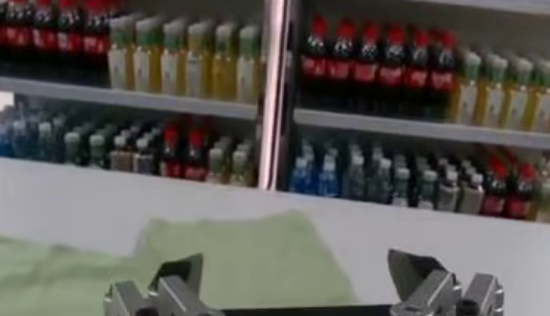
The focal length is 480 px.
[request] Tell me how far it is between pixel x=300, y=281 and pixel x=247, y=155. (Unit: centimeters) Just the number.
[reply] 101.8
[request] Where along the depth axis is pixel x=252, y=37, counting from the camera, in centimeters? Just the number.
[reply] 132.8
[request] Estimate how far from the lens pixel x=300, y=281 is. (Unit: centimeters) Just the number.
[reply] 40.0
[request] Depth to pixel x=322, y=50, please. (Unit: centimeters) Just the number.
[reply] 131.1
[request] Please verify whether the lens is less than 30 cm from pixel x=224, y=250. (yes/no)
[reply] No
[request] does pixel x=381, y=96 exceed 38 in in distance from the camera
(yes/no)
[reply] Yes
